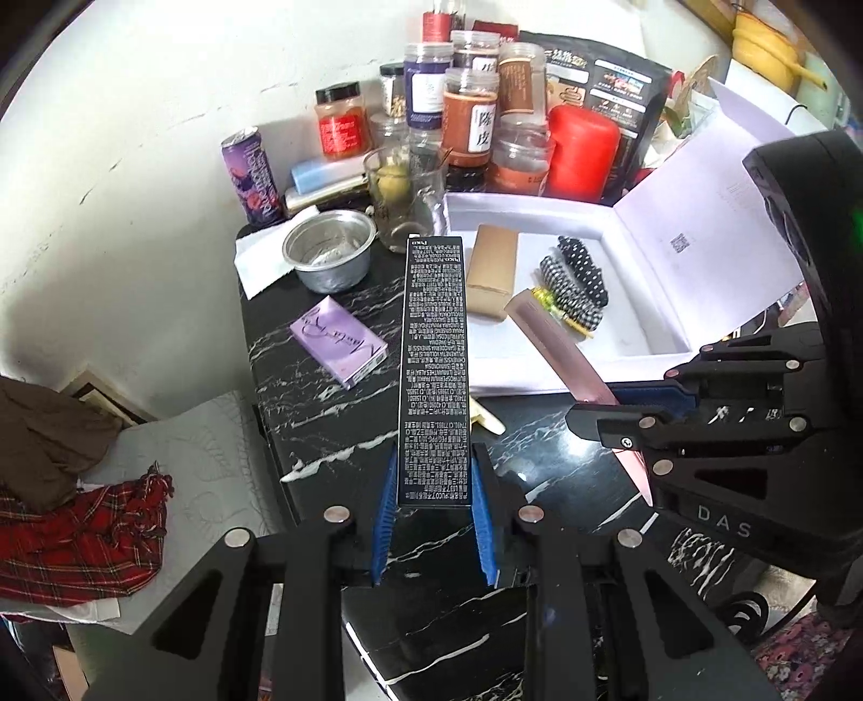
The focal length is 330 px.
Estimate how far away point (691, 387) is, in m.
0.11
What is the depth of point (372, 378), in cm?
28.6
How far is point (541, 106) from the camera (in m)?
0.28
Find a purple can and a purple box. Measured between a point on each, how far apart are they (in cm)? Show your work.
Purple can: at (244, 154), depth ≈ 30.3 cm
Purple box: at (340, 342), depth ≈ 28.7 cm
Gap in the image plane ≈ 28.7 cm
Depth gap = 30.3 - 28.7 = 1.6 cm
Distance = √(gap in the image plane² + depth gap²) = √(28.7² + 1.6²) = 28.7 cm
